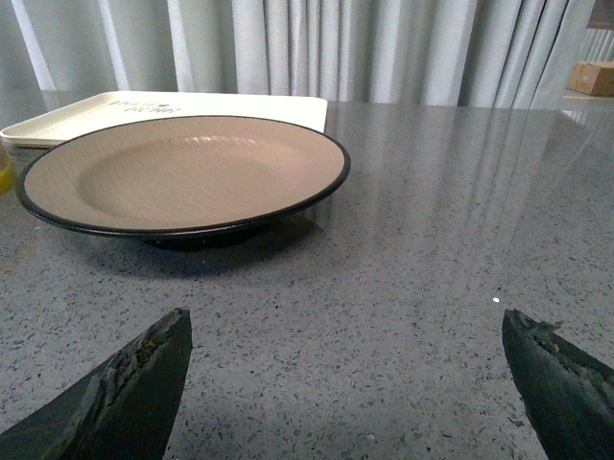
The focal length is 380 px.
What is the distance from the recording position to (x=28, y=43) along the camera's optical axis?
2.224 ft

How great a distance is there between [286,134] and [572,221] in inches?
9.82

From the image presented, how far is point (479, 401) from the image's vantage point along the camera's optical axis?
162 mm

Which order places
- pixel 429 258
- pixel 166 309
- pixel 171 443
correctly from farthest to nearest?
pixel 429 258 > pixel 166 309 > pixel 171 443

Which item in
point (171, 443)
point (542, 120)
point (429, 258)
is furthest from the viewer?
point (542, 120)

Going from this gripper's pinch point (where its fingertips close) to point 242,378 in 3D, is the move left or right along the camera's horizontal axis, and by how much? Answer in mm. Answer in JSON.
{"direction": "left", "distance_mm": 37}

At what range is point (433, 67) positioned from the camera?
671mm

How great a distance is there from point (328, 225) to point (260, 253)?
63 mm

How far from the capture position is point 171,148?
34.1 cm

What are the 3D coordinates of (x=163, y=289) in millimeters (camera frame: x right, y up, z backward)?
(-83, -32, -221)

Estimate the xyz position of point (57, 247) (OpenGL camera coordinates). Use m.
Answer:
(-0.170, -0.009, -0.258)

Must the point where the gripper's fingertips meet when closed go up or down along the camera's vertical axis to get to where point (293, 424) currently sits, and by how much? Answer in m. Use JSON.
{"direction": "down", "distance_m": 0.053}

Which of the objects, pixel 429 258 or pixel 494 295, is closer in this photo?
pixel 494 295

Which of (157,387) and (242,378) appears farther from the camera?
(242,378)

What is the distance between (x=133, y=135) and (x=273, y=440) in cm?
28.5

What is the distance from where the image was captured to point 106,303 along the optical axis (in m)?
0.21

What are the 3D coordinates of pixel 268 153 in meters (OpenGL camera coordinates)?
(-0.035, 0.072, -0.340)

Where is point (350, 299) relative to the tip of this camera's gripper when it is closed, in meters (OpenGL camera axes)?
(0.017, -0.014, -0.117)

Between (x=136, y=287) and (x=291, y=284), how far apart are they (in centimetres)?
9.0

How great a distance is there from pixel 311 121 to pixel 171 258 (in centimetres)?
34.5

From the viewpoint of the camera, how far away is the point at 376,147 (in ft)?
1.53

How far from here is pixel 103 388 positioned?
0.07 m

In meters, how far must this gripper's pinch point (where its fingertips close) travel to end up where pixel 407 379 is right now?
0.09

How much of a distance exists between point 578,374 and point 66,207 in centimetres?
23.9

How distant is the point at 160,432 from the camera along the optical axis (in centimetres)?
8.5

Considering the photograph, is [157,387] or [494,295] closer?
[157,387]

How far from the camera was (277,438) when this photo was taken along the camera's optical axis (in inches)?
5.75
